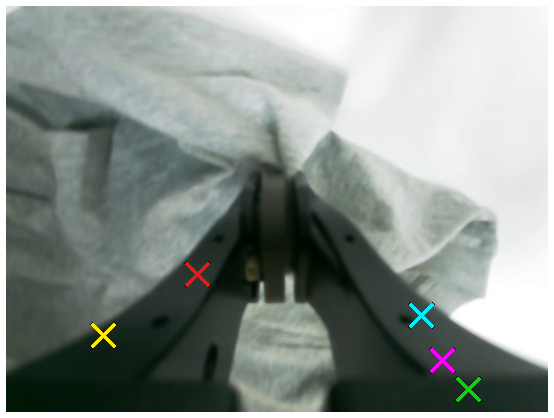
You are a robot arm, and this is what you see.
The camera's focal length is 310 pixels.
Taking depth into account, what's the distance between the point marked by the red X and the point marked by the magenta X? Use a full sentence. Measured point to point, the point marked by the red X and the point marked by the magenta X are 5.1 centimetres apart.
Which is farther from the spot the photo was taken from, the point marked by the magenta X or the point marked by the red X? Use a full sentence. From the camera's viewpoint, the farther of the point marked by the magenta X and the point marked by the red X is the point marked by the red X.
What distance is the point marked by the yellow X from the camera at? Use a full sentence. From the viewpoint of this photo, the point marked by the yellow X is 5.5 centimetres away.
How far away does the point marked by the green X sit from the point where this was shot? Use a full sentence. The point marked by the green X sits 3.9 centimetres from the camera.
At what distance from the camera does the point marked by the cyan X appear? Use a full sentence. From where the picture was taken, the point marked by the cyan X is about 5.8 centimetres away.
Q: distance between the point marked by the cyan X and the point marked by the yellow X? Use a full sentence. A string stretched from the point marked by the cyan X to the point marked by the yellow X would measure 5.8 centimetres.
